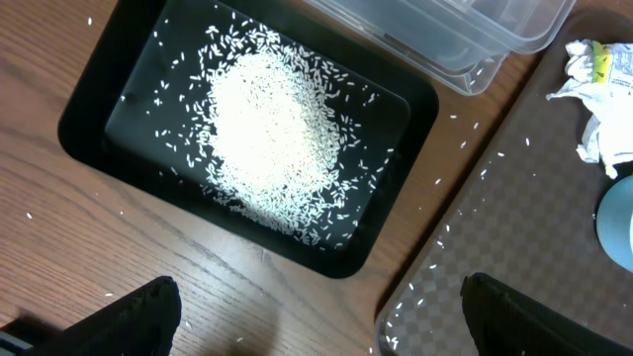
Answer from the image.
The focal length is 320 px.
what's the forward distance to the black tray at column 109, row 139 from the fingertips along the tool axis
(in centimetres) around 20.3 centimetres
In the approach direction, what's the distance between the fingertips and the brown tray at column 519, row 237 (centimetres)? around 19.2 centimetres
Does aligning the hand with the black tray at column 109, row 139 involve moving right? no
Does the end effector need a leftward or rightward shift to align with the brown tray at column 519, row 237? right
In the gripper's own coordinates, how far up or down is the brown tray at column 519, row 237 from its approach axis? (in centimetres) 12.2 centimetres down
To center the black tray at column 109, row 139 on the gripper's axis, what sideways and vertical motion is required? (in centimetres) 18.9 centimetres to the left and 2.3 centimetres down
